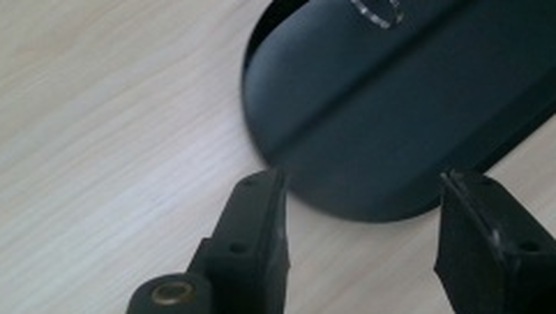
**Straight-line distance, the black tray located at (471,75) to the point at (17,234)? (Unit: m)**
approx. 0.289 m

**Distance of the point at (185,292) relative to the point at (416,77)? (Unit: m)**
approx. 0.272 m

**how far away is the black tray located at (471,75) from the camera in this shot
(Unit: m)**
approx. 0.316 m

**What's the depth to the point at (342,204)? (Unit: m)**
approx. 0.299 m

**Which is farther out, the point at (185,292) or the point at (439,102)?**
the point at (439,102)

